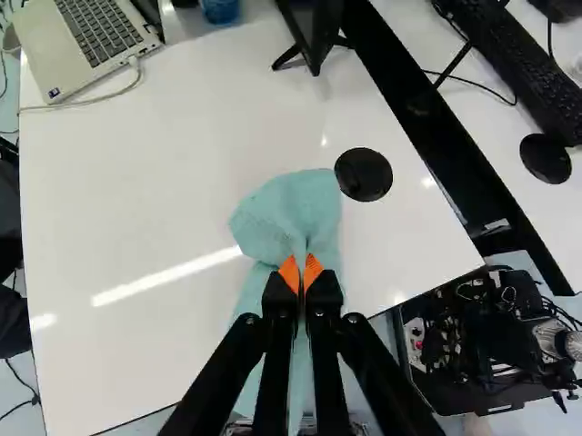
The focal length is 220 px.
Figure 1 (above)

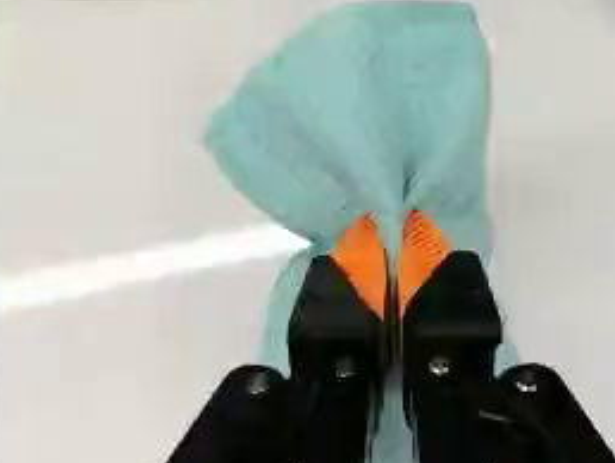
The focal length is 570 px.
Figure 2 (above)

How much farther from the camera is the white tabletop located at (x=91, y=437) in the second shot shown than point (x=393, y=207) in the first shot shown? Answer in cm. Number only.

6.9

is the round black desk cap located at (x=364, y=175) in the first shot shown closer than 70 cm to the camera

yes

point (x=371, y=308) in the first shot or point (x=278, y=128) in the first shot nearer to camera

point (x=371, y=308) in the first shot

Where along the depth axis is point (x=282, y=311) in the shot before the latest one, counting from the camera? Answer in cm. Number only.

12.6

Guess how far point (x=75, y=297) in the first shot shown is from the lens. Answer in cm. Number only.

27.7

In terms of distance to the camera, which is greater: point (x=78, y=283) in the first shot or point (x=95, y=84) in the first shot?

point (x=95, y=84) in the first shot

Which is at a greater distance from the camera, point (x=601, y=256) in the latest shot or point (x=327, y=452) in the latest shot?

point (x=601, y=256) in the latest shot

